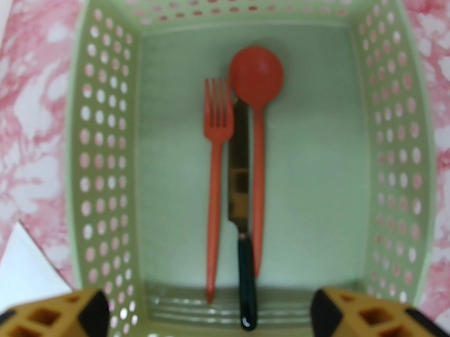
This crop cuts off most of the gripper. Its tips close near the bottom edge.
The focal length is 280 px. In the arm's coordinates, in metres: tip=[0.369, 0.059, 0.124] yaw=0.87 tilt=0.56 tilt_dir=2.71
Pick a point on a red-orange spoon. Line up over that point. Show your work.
Red-orange spoon: at (254, 72)
Going straight down, the gripper lands at: (238, 246)
Error right in the image ≈ 0.015 m
Error up in the image ≈ 0.126 m
Image right, in the arm's axes = (cos(yaw), sin(yaw)) = (cos(0.87), sin(0.87)) = (0.645, 0.764)
Image up, in the arm's axes = (-sin(yaw), cos(yaw)) = (-0.764, 0.645)
Move = error right · image right + error up · image up = 0.015 · (0.645, 0.764) + 0.126 · (-0.764, 0.645) = (-0.087, 0.093) m
Goal = tip + move = (0.369, 0.059) + (-0.087, 0.093) = (0.282, 0.152) m
Distance to move = √((-0.087)² + 0.093²) = 0.127 m
Lined up before the move (within 0.02 m)? 0.127 ≥ 0.02, so no
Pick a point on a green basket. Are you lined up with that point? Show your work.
Green basket: at (351, 166)
Going straight down, the gripper lands at: (238, 246)
Error right in the image ≈ 0.089 m
Error up in the image ≈ 0.059 m
Image right, in the arm's axes = (cos(yaw), sin(yaw)) = (cos(0.87), sin(0.87)) = (0.645, 0.764)
Image up, in the arm's axes = (-sin(yaw), cos(yaw)) = (-0.764, 0.645)
Move = error right · image right + error up · image up = 0.089 · (0.645, 0.764) + 0.059 · (-0.764, 0.645) = (0.012, 0.106) m
Goal = tip + move = (0.369, 0.059) + (0.012, 0.106) = (0.381, 0.165) m
Distance to move = √(0.012² + 0.106²) = 0.107 m
Lined up (within 0.02 m)? 0.107 ≥ 0.02, so no
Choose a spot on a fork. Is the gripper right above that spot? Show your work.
Fork: at (218, 95)
Going straight down, the gripper lands at: (238, 246)
Error right in the image ≈ -0.014 m
Error up in the image ≈ 0.115 m
Image right, in the arm's axes = (cos(yaw), sin(yaw)) = (cos(0.87), sin(0.87)) = (0.645, 0.764)
Image up, in the arm's axes = (-sin(yaw), cos(yaw)) = (-0.764, 0.645)
Move = error right · image right + error up · image up = -0.014 · (0.645, 0.764) + 0.115 · (-0.764, 0.645) = (-0.097, 0.063) m
Goal = tip + move = (0.369, 0.059) + (-0.097, 0.063) = (0.272, 0.122) m
Distance to move = √((-0.097)² + 0.063²) = 0.116 m
Lined up (within 0.02 m)? 0.116 ≥ 0.02, so no
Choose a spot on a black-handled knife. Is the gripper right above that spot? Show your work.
Black-handled knife: at (238, 145)
Going straight down, the gripper lands at: (238, 246)
Error right in the image ≈ 0.000 m
Error up in the image ≈ 0.076 m
Image right, in the arm's axes = (cos(yaw), sin(yaw)) = (cos(0.87), sin(0.87)) = (0.645, 0.764)
Image up, in the arm's axes = (-sin(yaw), cos(yaw)) = (-0.764, 0.645)
Move = error right · image right + error up · image up = 0.000 · (0.645, 0.764) + 0.076 · (-0.764, 0.645) = (-0.058, 0.049) m
Goal = tip + move = (0.369, 0.059) + (-0.058, 0.049) = (0.311, 0.108) m
Distance to move = √((-0.058)² + 0.049²) = 0.076 m
Lined up (within 0.02 m)? 0.076 ≥ 0.02, so no
